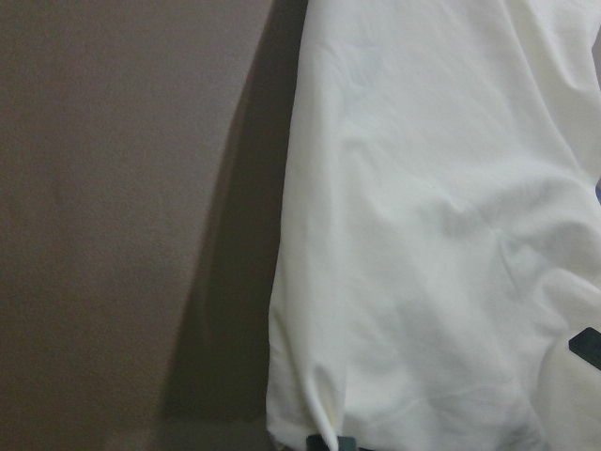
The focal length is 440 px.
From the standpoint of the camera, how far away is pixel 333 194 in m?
0.187

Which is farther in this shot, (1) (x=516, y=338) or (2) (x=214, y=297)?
(1) (x=516, y=338)

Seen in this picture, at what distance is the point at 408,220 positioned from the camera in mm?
222

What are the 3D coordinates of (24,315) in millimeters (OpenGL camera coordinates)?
(-87, -28, -138)

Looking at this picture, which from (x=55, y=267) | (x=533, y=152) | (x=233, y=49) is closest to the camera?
(x=55, y=267)

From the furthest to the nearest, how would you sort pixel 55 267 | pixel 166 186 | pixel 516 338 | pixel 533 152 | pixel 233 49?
pixel 533 152
pixel 516 338
pixel 233 49
pixel 166 186
pixel 55 267

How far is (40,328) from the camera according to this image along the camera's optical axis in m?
0.140

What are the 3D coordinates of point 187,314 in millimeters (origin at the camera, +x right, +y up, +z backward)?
(-44, -33, -168)

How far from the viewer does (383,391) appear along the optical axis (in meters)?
0.202

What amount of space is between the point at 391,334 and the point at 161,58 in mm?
157

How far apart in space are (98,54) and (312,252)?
0.108 m

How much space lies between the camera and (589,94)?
13.65 inches

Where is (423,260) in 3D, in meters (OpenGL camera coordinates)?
(0.063, -0.017, -0.225)

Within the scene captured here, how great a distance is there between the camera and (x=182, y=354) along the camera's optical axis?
166 mm

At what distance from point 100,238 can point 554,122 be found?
13.76 inches

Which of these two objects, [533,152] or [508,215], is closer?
[508,215]

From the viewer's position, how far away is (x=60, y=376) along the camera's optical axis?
14.2 centimetres

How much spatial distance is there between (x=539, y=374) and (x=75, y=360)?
0.927ft

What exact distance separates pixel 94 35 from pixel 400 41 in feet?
0.541

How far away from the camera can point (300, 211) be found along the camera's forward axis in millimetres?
176

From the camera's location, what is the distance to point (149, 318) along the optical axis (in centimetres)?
16.0

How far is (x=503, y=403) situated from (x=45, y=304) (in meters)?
0.242
